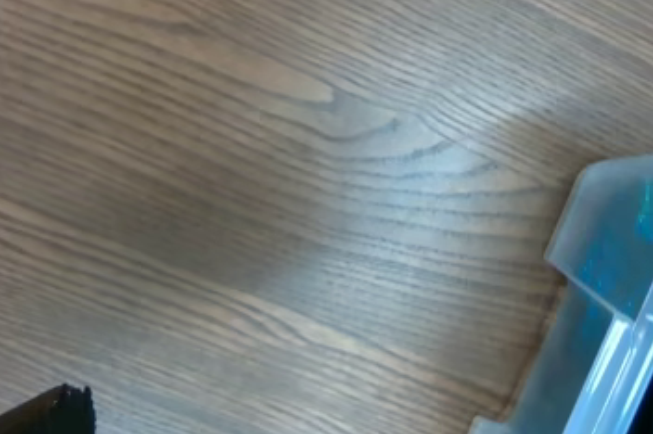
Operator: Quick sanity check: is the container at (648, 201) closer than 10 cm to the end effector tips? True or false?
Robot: False
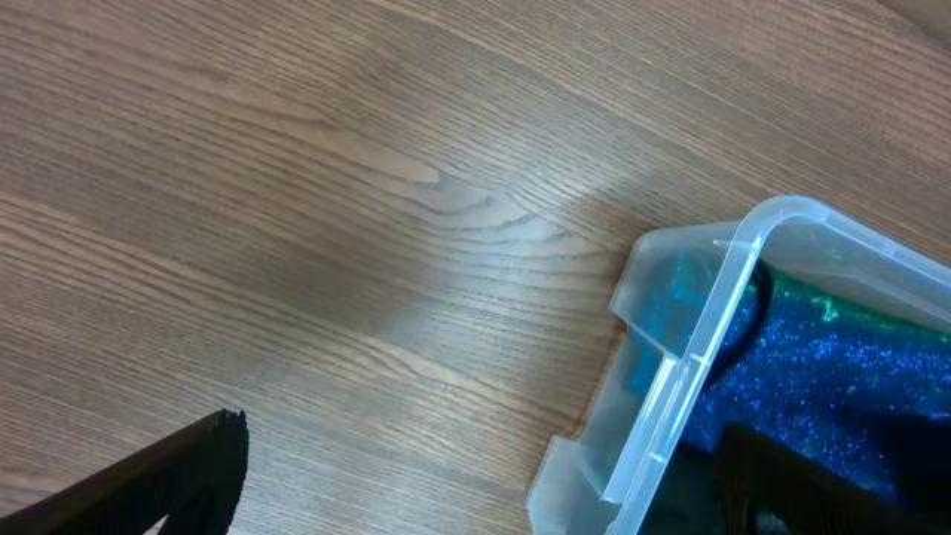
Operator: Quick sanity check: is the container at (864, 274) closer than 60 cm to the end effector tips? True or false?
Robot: True
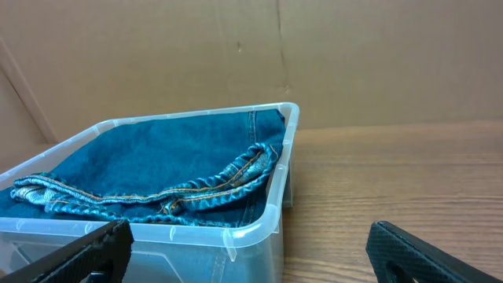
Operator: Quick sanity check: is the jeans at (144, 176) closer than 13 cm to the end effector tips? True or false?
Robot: False
